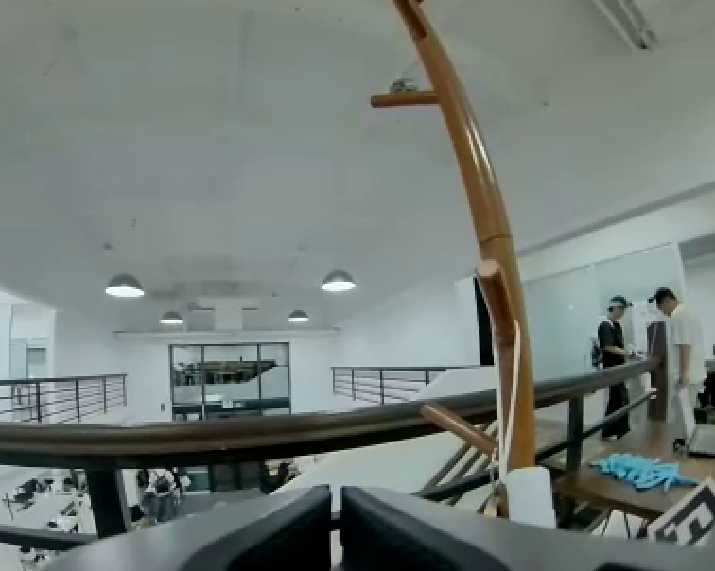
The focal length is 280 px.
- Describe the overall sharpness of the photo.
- Somewhat soft and slightly blurry.
- Tell me the distance between the camera and the point at 460,212.
- 3.92 m, roughly.
- Let me check the distance from the railing near 104,430 to the point at 165,129.
- Close to 3.32 m.
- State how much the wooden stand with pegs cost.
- Can't tell its price from the photo.
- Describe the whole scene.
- The view is from an upper level of a bright white indoor space, with a dark railing running across and a wooden stand with pegs in front of it. Two people in caps stand on the right near a wooden table with a bright blue item on it. Dome-shaped lamps hang from the ceiling, and more people and furniture are visible on the floor below.
- Depth estimate for the railing near 104,430, please.
- About 0.34 m from the camera.
